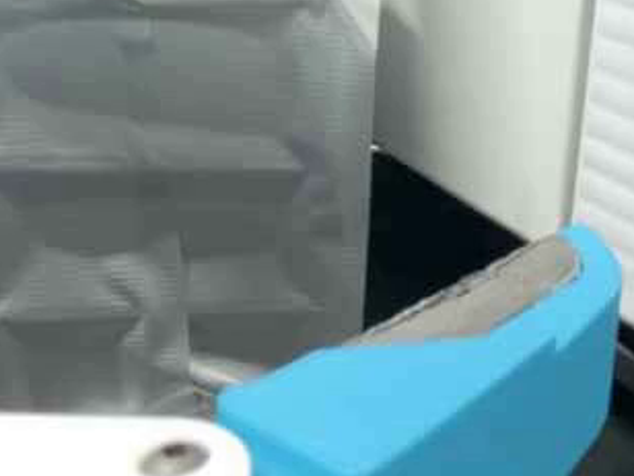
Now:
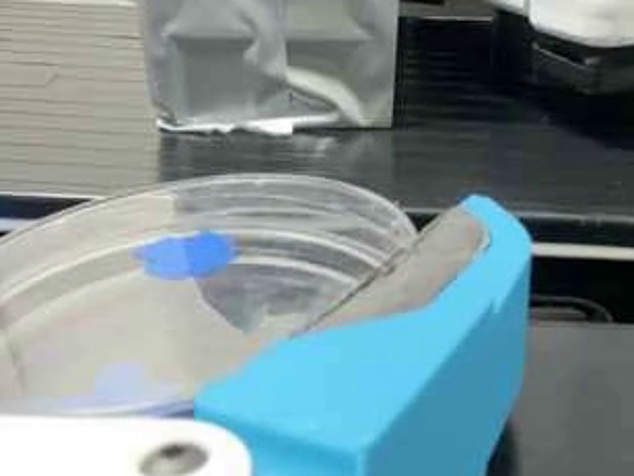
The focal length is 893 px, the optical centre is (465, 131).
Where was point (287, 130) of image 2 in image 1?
hidden
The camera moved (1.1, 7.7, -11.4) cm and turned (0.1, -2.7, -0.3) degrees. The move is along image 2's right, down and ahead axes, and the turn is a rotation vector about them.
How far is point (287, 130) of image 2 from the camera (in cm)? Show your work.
Match in image 1: hidden, so can't triangulate
Depth by eye ≈ 33.5 cm
